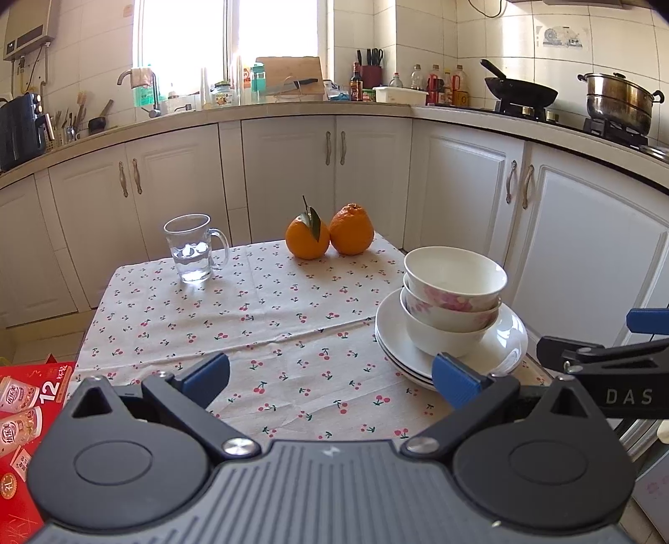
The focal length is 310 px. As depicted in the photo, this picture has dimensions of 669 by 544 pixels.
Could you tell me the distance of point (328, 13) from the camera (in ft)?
4.229

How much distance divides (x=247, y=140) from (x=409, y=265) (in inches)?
39.18

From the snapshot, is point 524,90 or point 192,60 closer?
point 524,90

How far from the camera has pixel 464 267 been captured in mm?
325

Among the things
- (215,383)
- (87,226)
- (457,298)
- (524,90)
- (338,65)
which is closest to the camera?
(215,383)

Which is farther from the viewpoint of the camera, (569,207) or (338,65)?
(338,65)

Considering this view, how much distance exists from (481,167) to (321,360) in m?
0.939

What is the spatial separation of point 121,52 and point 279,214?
1266 mm

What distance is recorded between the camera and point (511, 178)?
824 mm

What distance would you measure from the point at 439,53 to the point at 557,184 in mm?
1177

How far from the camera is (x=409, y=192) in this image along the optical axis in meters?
1.409

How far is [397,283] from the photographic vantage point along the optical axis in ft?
1.606

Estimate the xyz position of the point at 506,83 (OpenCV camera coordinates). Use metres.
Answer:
(0.635, -0.716, 0.829)

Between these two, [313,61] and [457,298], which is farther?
[313,61]

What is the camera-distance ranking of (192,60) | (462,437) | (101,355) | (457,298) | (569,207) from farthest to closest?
(192,60)
(569,207)
(101,355)
(457,298)
(462,437)

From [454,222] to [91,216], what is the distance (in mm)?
1460

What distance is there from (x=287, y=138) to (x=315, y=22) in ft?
3.144

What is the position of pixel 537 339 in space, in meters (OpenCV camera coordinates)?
(0.683, 0.193, 0.857)

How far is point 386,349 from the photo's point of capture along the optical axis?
0.306 metres

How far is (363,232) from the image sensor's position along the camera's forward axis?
0.545 m

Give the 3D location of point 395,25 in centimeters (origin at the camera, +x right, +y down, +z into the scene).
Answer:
(33.2, -131.8, 117.6)

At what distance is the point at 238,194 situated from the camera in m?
1.158

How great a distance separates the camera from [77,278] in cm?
103.2
